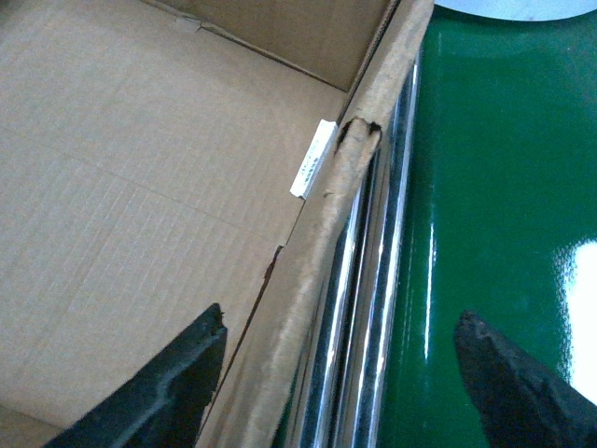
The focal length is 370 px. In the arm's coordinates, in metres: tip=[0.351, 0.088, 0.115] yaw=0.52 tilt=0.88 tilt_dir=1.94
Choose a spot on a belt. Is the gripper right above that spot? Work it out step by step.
Belt: at (495, 186)
Where the gripper would land: (277, 342)
Offset right in the image ≈ 0.192 m
Offset up in the image ≈ 0.140 m
Image right, in the arm's axes = (cos(yaw), sin(yaw)) = (cos(0.52), sin(0.52)) = (0.868, 0.497)
Image up, in the arm's axes = (-sin(yaw), cos(yaw)) = (-0.497, 0.868)
Move = offset right * image right + offset up * image up = 0.192 * (0.868, 0.497) + 0.140 * (-0.497, 0.868) = (0.097, 0.217) m
New position = tip + move = (0.351, 0.088) + (0.097, 0.217) = (0.448, 0.305) m
Length of the move = sqrt(0.097^2 + 0.217^2) = 0.238 m
Lined up (within 0.02 m)? 0.238 >= 0.02, so no
